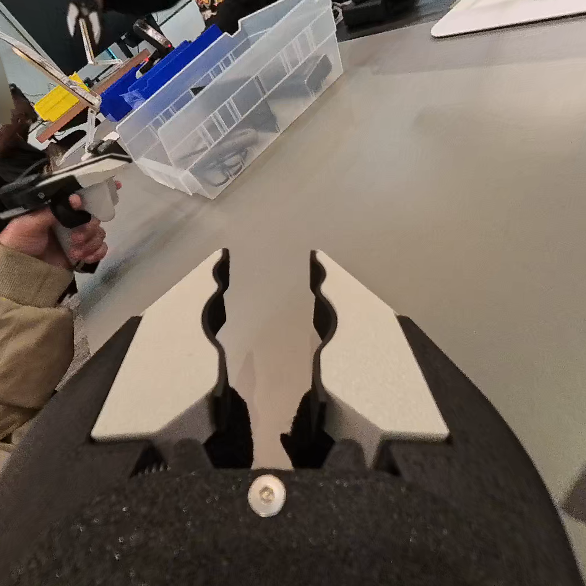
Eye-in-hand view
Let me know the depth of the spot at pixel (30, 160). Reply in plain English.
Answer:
Looks like 162.6 cm.
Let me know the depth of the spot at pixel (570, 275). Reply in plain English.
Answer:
Looks like 16.2 cm.
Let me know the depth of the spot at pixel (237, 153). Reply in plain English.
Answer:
Looks like 37.7 cm.
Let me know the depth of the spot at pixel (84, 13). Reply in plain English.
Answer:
Looks like 90.4 cm.
